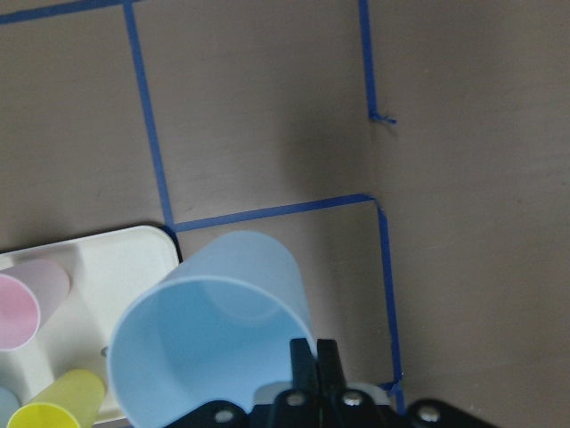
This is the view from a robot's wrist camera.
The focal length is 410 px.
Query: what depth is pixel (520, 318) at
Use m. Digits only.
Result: 0.507
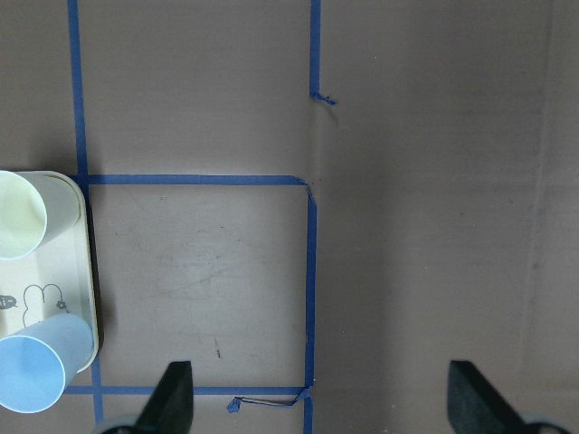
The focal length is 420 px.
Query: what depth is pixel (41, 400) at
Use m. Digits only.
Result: 0.398
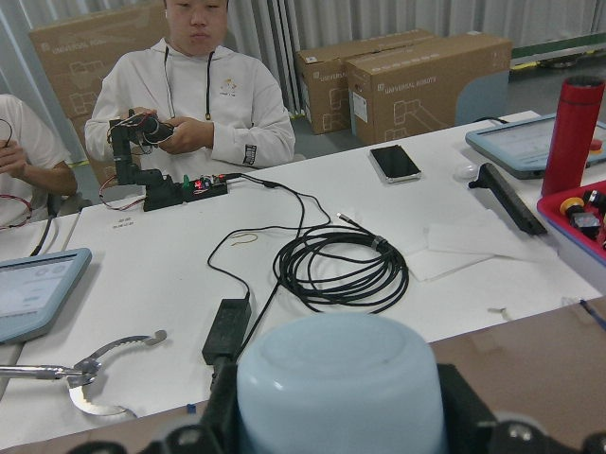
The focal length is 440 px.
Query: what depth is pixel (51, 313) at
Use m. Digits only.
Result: 0.718
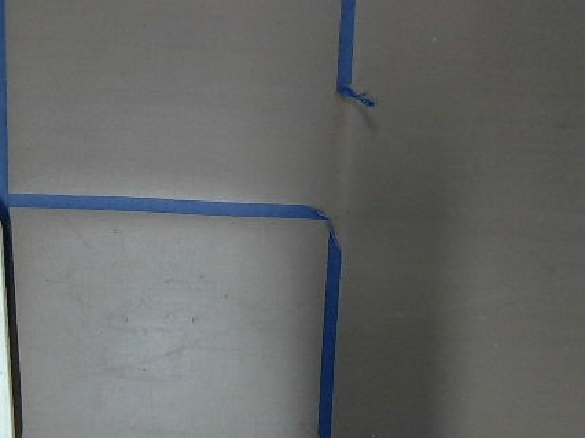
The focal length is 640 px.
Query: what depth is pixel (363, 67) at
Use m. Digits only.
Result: 0.452
